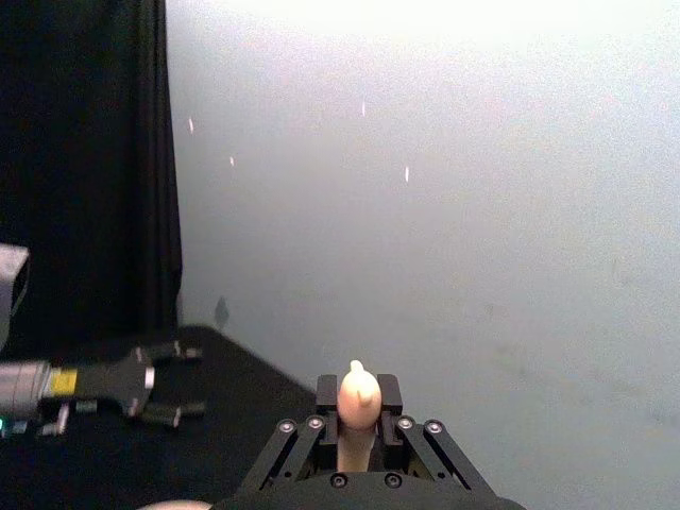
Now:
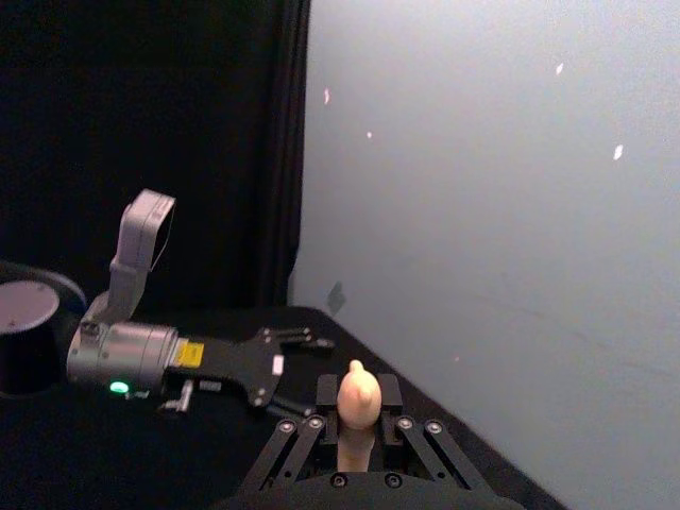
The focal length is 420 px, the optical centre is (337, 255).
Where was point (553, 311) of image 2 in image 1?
[381, 300]
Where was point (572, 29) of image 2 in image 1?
[366, 78]
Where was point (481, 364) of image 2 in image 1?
[340, 351]
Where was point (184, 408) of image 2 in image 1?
[61, 431]
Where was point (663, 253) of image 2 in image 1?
[440, 247]
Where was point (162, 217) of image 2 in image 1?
[16, 268]
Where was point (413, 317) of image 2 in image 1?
[286, 320]
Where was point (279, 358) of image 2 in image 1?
[150, 373]
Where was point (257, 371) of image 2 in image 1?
[131, 386]
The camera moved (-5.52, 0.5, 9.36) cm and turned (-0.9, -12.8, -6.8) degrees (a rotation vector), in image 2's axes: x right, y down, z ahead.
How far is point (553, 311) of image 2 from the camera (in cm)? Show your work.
In image 1: (381, 300)
Lens distortion: small
With the camera's turn undone = (381, 300) rotated by (0.9, 12.8, 6.8) degrees = (474, 306)
Shift in x = 474 − 553 = -79 px
Pixels from centre = 474 − 337 = 137 px
Depth = (focal length × move right − pixels from centre × move ahead) / shift = (420 × (-5.52) − 137 × 9.36) / (-79) = (-2318.4 − 1282.32) / (-79) = -3600.72 / (-79) = 45.6 cm
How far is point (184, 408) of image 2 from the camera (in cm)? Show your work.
In image 1: (61, 431)
Lens distortion: small
With the camera's turn undone = (61, 431) rotated by (0.9, 12.8, 6.8) degrees = (165, 379)
Shift in y = 379 − 408 = -29 px
Pixels from centre = 379 − 255 = 124 px
Depth = (focal length × move down − pixels from centre × move ahead) / shift = (420 × 0.5 − 124 × 9.36) / (-29) = (210 − 1160.64) / (-29) = -950.64 / (-29) = 32.8 cm
